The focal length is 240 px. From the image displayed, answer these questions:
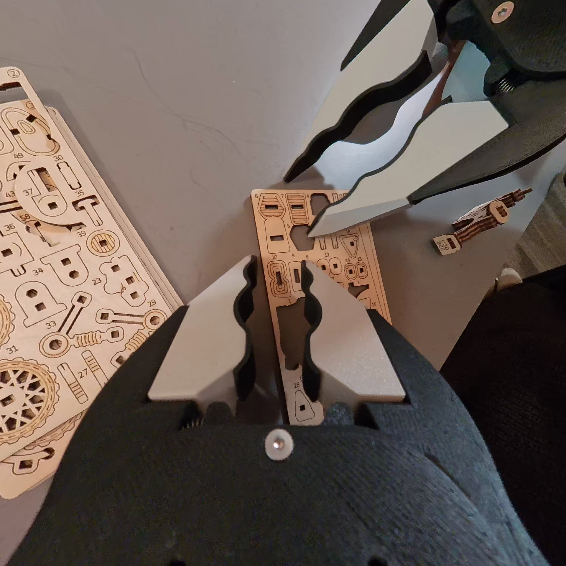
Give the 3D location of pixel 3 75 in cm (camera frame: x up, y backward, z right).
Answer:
(10.2, -11.7, -13.7)

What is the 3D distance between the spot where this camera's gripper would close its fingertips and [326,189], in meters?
0.073

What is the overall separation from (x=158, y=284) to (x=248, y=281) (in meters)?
0.056

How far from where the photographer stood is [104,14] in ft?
0.493

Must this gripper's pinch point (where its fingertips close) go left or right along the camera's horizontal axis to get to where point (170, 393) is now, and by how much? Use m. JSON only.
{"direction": "left", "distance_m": 0.030}

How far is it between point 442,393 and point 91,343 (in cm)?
14.1

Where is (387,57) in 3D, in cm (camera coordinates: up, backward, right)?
(10.5, -11.1, 4.9)

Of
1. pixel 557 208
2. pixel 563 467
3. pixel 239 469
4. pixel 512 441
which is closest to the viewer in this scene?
pixel 239 469

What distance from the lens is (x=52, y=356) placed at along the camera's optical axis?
0.106 meters

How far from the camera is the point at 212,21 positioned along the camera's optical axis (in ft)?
0.572

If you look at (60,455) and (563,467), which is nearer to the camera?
(60,455)

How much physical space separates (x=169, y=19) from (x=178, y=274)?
0.179 m

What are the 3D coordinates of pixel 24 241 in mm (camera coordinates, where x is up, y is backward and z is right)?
(19, -110, -119)

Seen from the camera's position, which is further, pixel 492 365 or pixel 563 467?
pixel 492 365

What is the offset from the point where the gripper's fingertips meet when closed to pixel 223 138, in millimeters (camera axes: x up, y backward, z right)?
(84, -9, -41)

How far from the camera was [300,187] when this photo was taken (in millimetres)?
175

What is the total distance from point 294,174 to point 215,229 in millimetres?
67

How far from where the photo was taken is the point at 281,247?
6.34 inches

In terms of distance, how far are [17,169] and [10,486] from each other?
140mm

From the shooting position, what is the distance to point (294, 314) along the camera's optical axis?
6.19 inches

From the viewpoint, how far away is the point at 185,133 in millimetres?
154

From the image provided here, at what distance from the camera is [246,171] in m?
0.164

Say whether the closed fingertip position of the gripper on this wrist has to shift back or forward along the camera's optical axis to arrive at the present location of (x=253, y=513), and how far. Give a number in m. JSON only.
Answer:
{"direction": "back", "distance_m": 0.111}

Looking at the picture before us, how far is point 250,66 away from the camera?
0.178m

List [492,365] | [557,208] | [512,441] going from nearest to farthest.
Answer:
[512,441] → [492,365] → [557,208]

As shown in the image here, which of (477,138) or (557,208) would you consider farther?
(557,208)

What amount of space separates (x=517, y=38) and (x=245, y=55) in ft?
0.556
